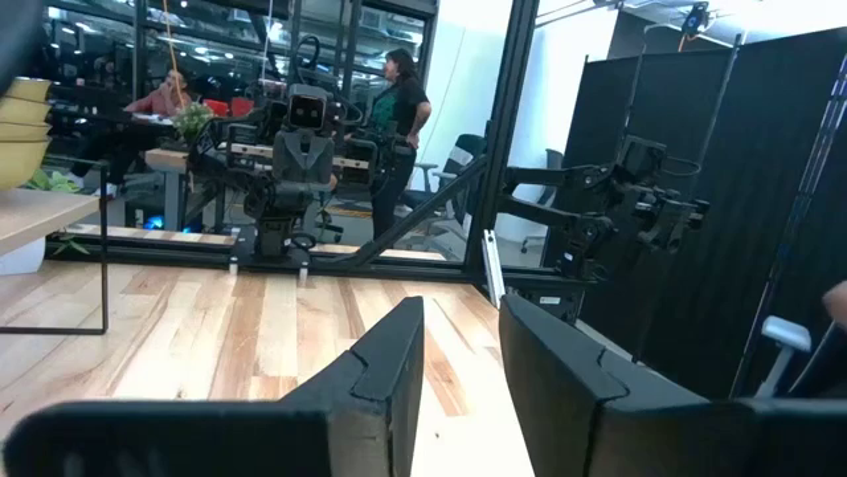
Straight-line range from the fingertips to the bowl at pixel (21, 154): 41 cm.
